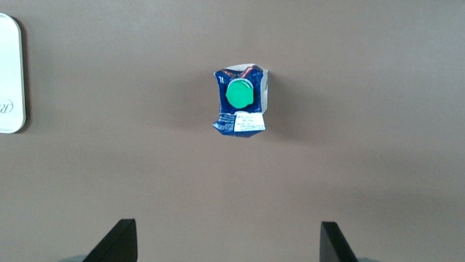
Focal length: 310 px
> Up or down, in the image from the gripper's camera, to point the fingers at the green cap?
Up.
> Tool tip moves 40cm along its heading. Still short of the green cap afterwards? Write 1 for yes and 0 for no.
0
